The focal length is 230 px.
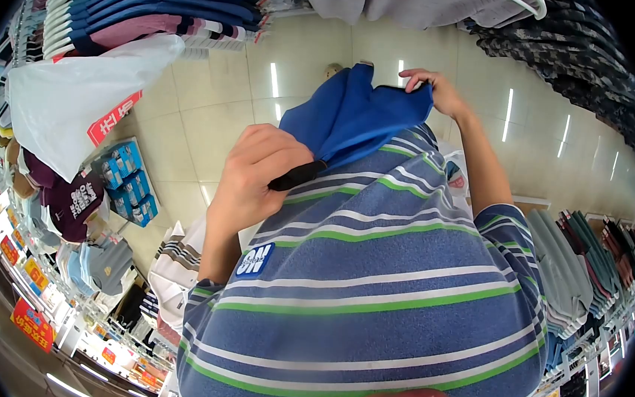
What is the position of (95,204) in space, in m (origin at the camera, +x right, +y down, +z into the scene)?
(-1.671, 0.023, 1.107)

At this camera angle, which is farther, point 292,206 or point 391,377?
point 292,206

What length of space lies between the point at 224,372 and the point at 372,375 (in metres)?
0.128

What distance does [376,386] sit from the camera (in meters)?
0.118

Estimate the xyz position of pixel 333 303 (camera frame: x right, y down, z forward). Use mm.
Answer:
(14, 85, 171)

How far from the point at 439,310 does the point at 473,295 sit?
1.37 inches

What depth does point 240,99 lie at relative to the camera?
1313mm

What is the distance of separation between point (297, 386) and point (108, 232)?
2.110 meters

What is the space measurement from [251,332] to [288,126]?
25.0 cm

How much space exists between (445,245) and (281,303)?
153 millimetres

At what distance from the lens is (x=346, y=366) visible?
0.133 meters

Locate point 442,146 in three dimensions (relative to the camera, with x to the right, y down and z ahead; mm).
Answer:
(712, -300, 1140)

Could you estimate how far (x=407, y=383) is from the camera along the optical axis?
114 millimetres

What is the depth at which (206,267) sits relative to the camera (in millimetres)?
309

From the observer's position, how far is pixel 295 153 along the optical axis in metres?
0.214

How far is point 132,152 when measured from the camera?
156.2 centimetres

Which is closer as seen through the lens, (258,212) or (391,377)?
(391,377)

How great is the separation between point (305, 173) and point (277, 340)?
0.159 m

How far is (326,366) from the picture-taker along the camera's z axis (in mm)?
135

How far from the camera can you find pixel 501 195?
0.954 feet
